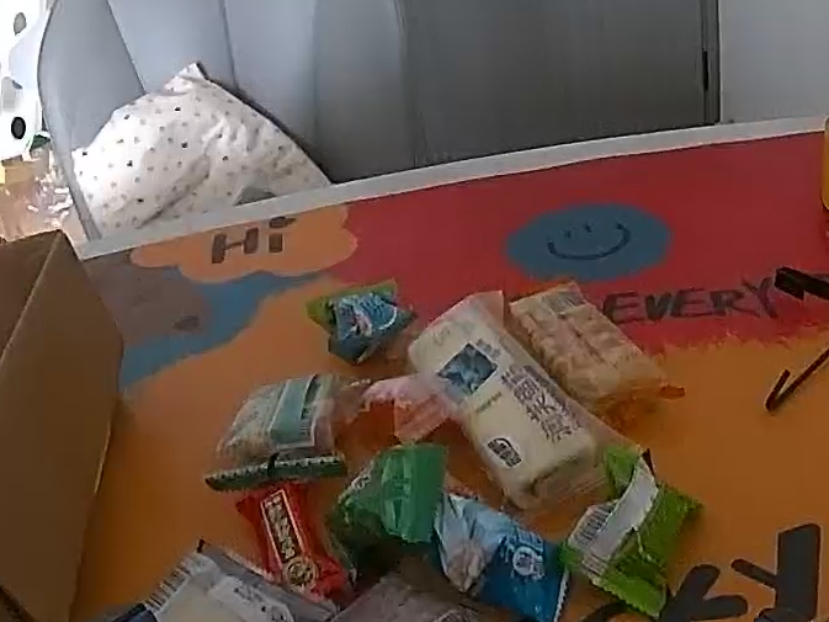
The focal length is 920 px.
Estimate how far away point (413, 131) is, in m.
1.05
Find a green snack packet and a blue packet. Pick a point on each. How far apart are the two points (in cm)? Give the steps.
Green snack packet: pixel (620, 543), depth ≈ 32.0 cm
Blue packet: pixel (490, 559), depth ≈ 32.1 cm
Difference in the image plane ≈ 4.6 cm
Depth difference = 32.1 − 32.0 = 0.1 cm
Straight-line distance = √(difference in the image plane² + depth difference²) = √(4.6² + 0.1²) = 4.6 cm
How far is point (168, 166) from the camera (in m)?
1.02
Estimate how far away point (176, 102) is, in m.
1.02
